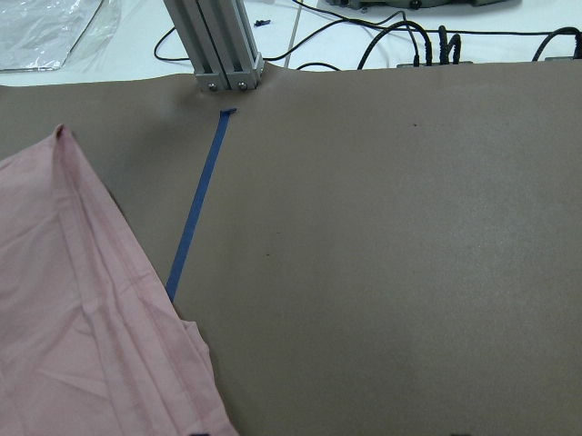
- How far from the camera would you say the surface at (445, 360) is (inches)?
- 10.6 in
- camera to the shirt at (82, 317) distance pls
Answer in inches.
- 13.1 in
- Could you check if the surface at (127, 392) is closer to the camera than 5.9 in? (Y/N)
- N
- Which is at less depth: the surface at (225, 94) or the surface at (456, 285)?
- The surface at (456, 285)
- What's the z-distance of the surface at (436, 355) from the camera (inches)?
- 10.6 in
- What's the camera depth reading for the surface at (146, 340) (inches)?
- 12.2 in
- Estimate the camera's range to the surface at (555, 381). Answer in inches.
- 9.9 in
